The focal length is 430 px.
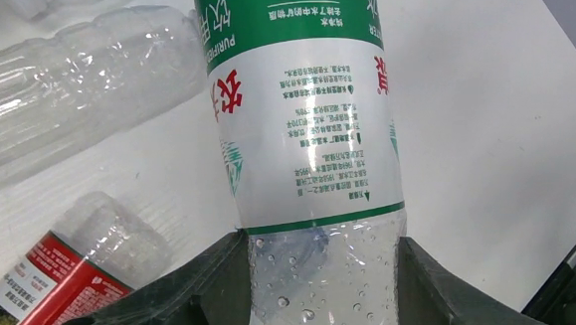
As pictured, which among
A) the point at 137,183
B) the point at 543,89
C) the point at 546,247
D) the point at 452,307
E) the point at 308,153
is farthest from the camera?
the point at 543,89

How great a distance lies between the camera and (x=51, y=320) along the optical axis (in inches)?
9.47

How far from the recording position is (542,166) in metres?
0.434

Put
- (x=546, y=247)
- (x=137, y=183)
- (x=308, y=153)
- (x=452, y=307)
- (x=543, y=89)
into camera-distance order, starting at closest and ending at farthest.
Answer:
(x=452, y=307)
(x=308, y=153)
(x=137, y=183)
(x=546, y=247)
(x=543, y=89)

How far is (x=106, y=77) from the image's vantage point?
326 mm

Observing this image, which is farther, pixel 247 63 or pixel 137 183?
pixel 137 183

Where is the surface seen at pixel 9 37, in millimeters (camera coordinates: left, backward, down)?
(196, -337, -88)

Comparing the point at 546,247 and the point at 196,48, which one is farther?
the point at 546,247

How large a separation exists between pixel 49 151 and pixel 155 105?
0.079 metres

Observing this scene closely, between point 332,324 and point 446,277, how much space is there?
0.041 meters

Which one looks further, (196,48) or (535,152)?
(535,152)

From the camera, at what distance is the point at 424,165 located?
0.396m

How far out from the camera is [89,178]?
12.75 inches

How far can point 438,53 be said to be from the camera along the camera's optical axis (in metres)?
0.435

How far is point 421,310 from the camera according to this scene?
95mm

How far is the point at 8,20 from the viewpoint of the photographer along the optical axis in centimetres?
33.9

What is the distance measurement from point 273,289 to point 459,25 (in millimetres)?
417

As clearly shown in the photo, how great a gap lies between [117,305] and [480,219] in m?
0.380

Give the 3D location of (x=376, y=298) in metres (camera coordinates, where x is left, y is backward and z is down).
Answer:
(-0.026, -0.124, 0.041)

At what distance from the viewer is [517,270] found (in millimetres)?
394

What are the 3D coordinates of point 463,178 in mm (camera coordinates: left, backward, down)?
(-171, -404, 15)

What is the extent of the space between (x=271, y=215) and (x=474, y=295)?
6.1 cm

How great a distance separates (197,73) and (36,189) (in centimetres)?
14.3
